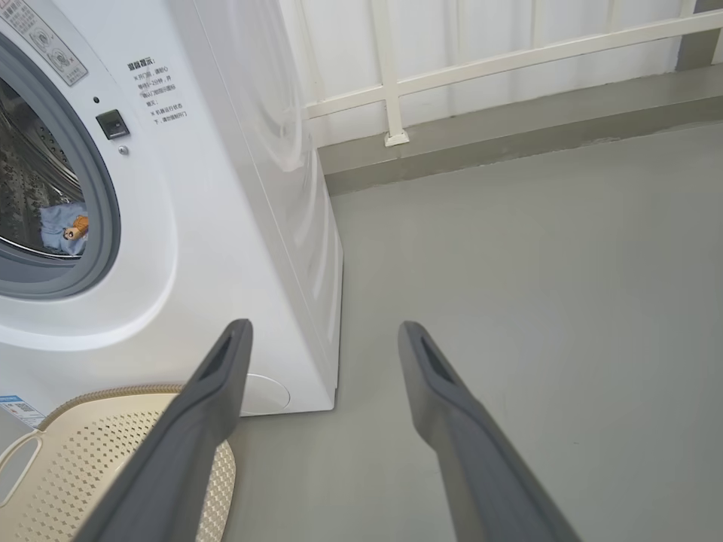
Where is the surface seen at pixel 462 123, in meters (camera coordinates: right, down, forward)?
(0.286, -0.424, 1.096)

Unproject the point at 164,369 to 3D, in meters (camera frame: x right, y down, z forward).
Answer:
(-0.261, 0.131, 0.458)

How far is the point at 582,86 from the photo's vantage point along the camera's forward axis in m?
1.09

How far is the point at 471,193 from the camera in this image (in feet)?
3.11

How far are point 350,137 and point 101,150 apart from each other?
2.879ft

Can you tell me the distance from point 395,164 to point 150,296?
76.7 cm

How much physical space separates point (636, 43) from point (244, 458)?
1268 millimetres

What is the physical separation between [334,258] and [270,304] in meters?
0.31

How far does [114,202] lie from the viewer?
1.080 ft

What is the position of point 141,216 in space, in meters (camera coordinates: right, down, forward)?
(-0.218, -0.054, 0.338)

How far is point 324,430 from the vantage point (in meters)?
0.52

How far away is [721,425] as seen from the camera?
430 millimetres

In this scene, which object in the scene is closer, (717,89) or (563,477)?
(563,477)

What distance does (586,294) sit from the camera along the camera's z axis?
0.62 m

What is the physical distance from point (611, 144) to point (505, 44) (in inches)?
14.59

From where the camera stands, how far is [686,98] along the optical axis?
3.155 ft

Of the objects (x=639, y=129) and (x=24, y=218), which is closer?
(x=24, y=218)

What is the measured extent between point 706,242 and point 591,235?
160 millimetres

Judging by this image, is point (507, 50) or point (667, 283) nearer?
point (667, 283)

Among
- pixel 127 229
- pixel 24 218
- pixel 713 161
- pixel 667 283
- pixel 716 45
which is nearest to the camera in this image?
pixel 127 229

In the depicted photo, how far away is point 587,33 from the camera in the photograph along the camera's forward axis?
965 mm

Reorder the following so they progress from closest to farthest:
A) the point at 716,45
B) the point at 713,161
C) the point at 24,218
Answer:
the point at 24,218
the point at 713,161
the point at 716,45

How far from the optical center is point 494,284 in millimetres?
679
